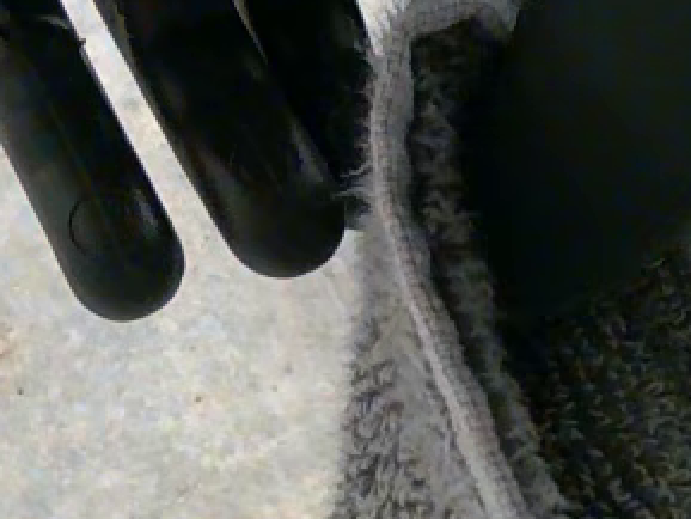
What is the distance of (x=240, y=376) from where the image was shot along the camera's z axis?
27.27 inches

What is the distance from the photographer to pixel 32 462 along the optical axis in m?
0.660

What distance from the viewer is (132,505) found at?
0.668m

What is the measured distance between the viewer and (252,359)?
69.6 centimetres

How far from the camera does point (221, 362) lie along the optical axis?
0.692 meters

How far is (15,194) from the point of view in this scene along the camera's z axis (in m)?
0.681

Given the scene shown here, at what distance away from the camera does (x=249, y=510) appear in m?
0.681

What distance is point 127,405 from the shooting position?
0.676 m
